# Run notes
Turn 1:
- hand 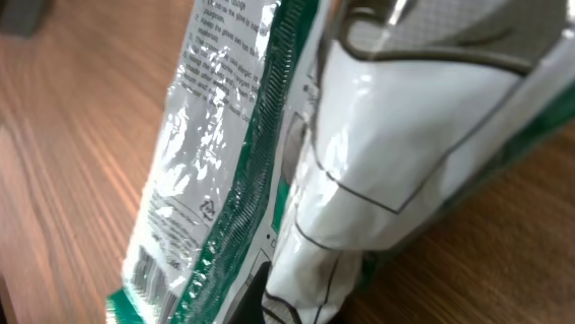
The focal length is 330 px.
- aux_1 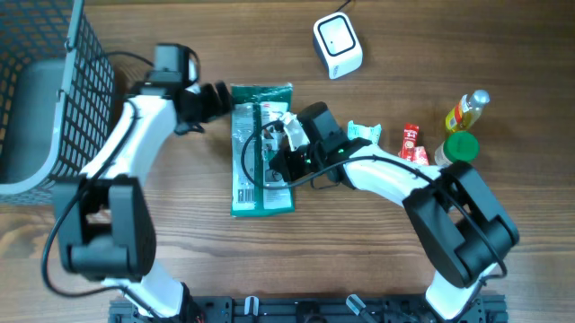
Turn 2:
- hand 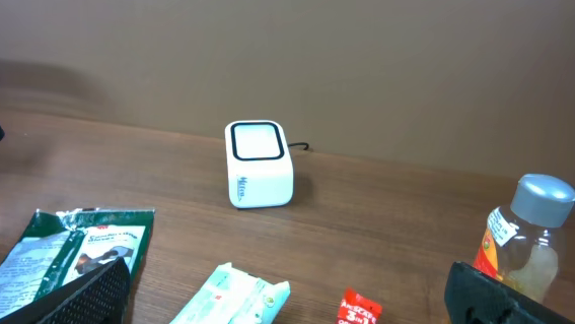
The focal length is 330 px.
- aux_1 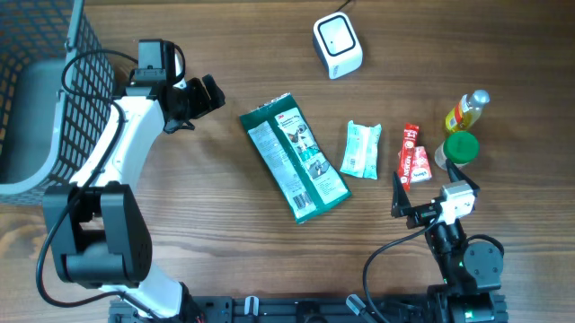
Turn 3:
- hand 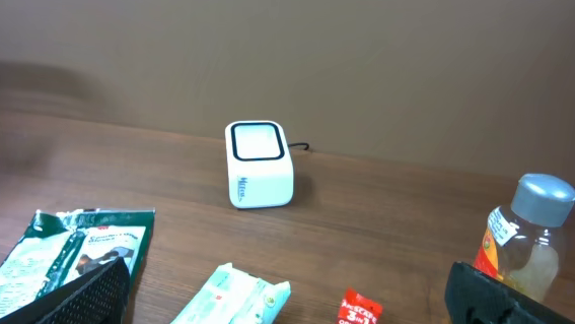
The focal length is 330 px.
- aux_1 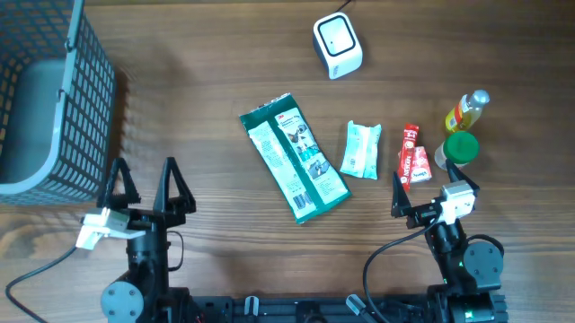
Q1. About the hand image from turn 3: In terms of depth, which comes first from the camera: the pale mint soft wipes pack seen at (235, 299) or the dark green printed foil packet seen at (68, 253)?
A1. It's the pale mint soft wipes pack.

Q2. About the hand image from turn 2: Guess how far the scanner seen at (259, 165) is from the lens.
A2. The camera is 444 millimetres from the scanner seen at (259, 165).

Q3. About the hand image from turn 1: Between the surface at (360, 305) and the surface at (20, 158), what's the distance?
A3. ~349 millimetres

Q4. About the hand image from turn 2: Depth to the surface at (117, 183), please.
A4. 500 millimetres, roughly.

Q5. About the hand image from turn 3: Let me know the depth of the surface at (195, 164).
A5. Maybe 569 millimetres.

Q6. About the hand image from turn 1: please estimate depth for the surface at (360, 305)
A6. About 119 millimetres from the camera.

